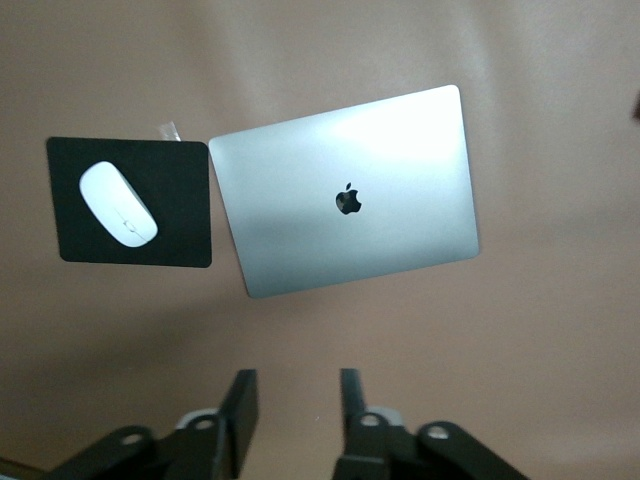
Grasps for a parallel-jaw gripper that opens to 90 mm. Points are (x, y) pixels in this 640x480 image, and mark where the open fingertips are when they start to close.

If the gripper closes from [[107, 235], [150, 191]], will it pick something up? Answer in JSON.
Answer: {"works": true}

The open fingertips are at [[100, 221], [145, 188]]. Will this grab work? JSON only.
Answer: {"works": true}

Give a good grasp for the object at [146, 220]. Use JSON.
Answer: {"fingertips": [[99, 227], [147, 184]]}

